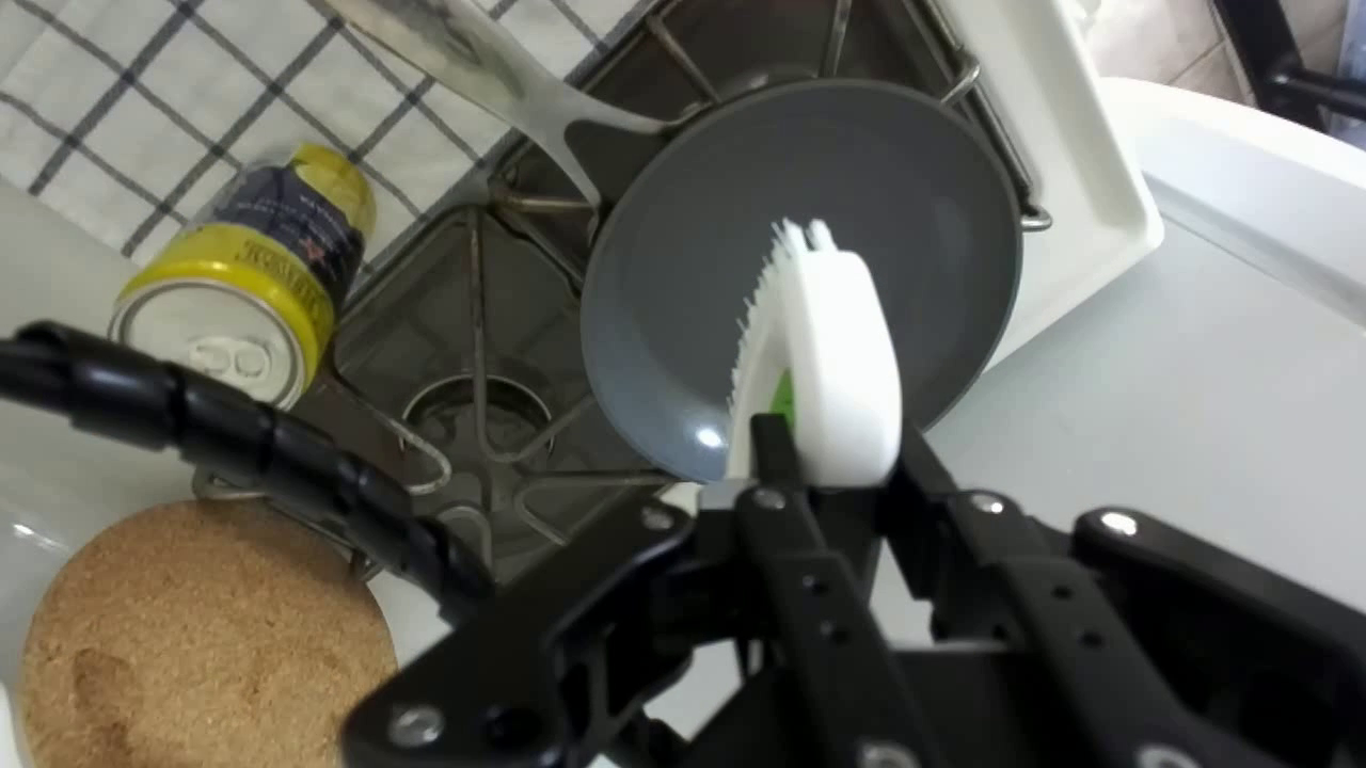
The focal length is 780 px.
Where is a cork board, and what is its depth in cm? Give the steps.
Location: (206, 646)
Edges: (29, 634), (387, 634)
Size in pixels = 387 - 29 = 358 px
True size ~ 17.1 cm
Distance = focal length * true size / size in pixels = 780 * 17.1 / 358 = 37.3 cm
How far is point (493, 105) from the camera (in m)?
0.26
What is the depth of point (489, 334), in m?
0.42
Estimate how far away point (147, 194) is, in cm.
34.0
